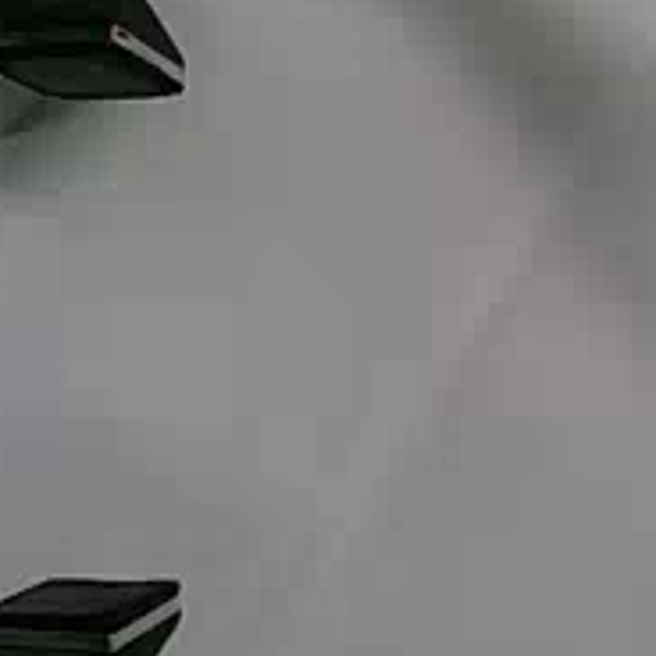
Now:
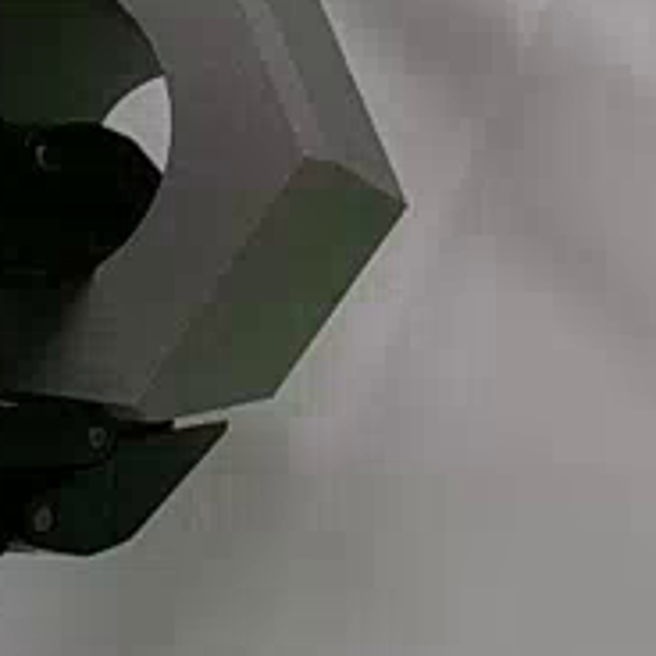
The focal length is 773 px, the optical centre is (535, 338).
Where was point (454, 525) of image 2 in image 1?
[496, 517]
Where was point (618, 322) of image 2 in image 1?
out of view
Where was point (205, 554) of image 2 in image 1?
[287, 512]
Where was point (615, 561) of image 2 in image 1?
[635, 569]
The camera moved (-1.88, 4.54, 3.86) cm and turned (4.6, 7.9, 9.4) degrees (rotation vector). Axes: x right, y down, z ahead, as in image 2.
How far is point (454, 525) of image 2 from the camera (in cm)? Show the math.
Same point in image 1: (496, 517)
Lens distortion: small
Corrected for the turn = (496, 517) rotated by (-4.6, -7.9, -9.4) degrees = (422, 600)
Parallax in y = 600 - 525 = 75 px
Pixels from centre = 600 - 338 = 262 px
Depth = (focal length · move down - pixels from centre · move ahead) / parallax = (773 · 4.54 - 262 · 3.86) / 75 = (3509.42 - 1011.32) / 75 = 2498.1 / 75 = 33.3 cm
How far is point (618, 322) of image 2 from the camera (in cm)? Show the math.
Same point in image 1: out of view, so can't triangulate
Estimated depth ≈ 42.4 cm
